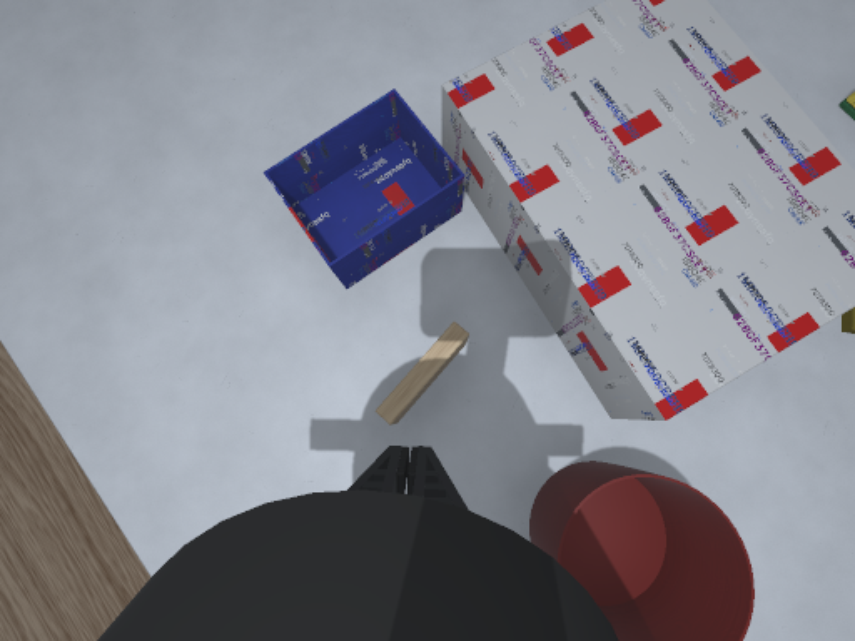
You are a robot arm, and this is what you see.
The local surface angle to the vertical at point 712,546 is 1°.
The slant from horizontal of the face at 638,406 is 90°.
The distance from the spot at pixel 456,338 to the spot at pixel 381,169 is 6.6 inches.
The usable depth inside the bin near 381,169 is 2.1 inches.
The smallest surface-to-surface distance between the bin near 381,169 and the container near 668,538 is 7.9 inches.
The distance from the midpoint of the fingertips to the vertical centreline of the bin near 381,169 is 7.2 inches.
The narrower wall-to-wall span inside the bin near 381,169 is 3.2 inches.
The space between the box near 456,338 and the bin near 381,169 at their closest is 3.0 inches.
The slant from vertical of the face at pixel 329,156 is 0°.
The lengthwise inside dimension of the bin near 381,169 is 4.3 inches.
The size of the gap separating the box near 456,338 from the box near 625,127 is 2.5 inches.
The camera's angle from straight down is 12°.
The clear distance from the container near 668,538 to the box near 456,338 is 4.1 inches.
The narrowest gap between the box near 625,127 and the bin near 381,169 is 0.4 inches.
